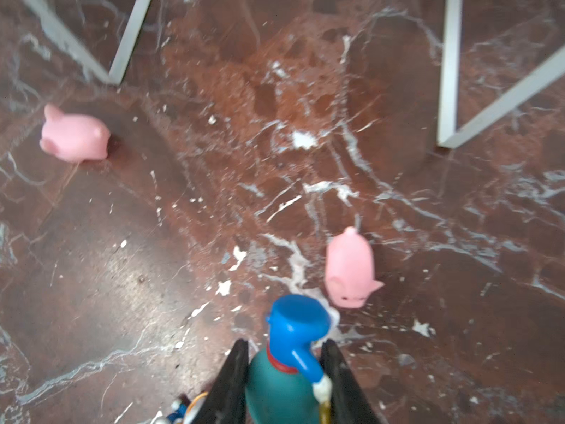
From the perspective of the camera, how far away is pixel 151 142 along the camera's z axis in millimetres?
197

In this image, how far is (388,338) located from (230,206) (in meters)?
0.146

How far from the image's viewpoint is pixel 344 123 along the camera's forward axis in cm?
20.0

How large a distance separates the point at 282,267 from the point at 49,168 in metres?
0.202

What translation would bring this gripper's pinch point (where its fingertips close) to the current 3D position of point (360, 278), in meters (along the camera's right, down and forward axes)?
(0.051, -0.012, 0.057)

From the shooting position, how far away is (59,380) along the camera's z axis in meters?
0.162

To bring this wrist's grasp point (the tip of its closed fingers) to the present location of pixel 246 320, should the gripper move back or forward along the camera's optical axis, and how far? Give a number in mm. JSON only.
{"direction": "forward", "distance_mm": 76}

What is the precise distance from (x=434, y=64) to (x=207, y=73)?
0.655 ft

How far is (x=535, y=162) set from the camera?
193 millimetres

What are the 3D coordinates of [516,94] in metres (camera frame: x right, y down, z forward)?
(0.131, -0.062, 0.135)

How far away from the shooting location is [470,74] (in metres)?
0.209

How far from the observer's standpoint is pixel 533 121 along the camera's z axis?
20.1 cm

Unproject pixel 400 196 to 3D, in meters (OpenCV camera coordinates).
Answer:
(0.092, -0.011, 0.188)

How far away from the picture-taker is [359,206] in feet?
0.610

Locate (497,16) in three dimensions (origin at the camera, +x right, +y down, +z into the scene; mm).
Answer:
(197, -168, 221)

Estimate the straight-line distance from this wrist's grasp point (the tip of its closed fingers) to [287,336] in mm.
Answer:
25

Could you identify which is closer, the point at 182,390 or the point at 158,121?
the point at 182,390

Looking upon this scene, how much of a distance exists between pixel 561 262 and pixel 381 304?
0.139m

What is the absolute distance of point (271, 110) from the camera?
0.203 metres

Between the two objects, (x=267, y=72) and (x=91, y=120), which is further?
(x=267, y=72)

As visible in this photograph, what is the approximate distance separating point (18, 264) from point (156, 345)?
12.2cm

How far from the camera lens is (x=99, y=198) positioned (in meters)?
0.188

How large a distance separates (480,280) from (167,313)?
22.9 centimetres

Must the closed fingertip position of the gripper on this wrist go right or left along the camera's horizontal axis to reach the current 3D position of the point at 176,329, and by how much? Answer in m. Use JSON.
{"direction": "left", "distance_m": 0.074}
